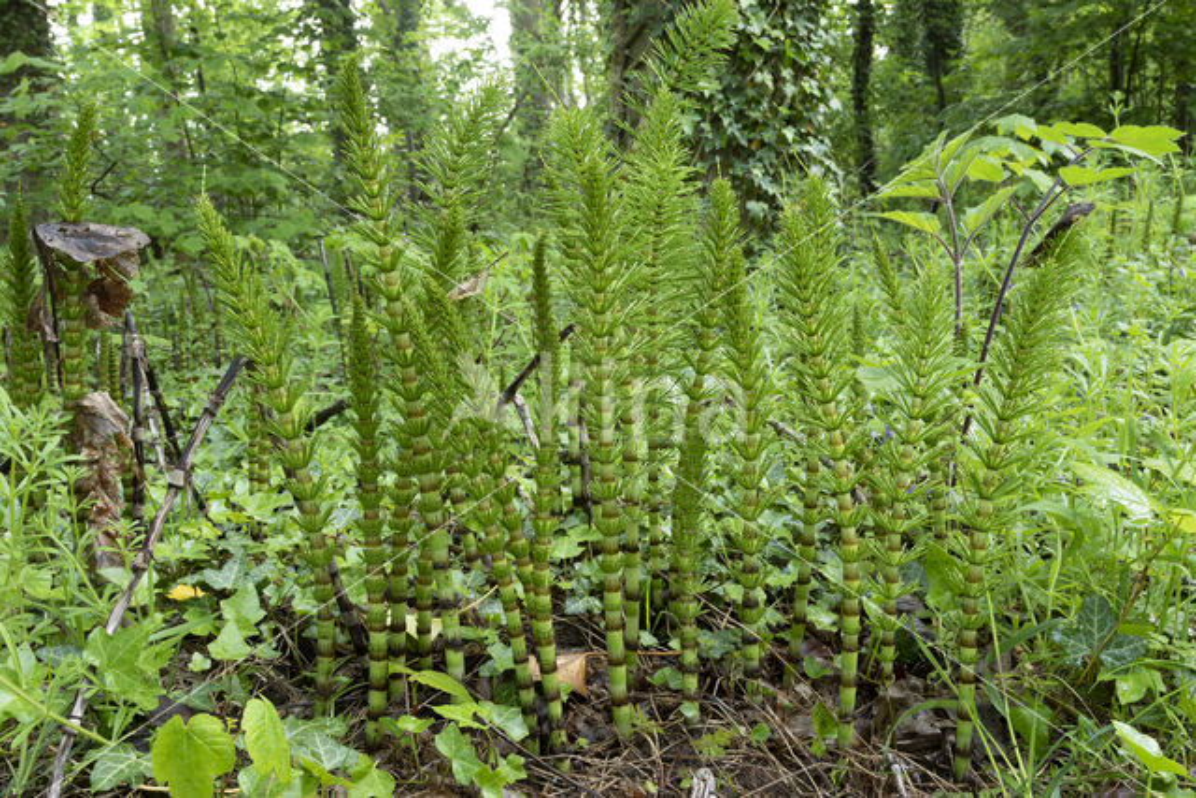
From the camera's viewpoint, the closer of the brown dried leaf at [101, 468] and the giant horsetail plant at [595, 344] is the giant horsetail plant.
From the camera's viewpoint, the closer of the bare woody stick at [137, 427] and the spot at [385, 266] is the spot at [385, 266].
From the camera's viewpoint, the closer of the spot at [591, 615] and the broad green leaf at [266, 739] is the broad green leaf at [266, 739].
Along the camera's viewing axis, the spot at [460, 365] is 84.8 cm out.
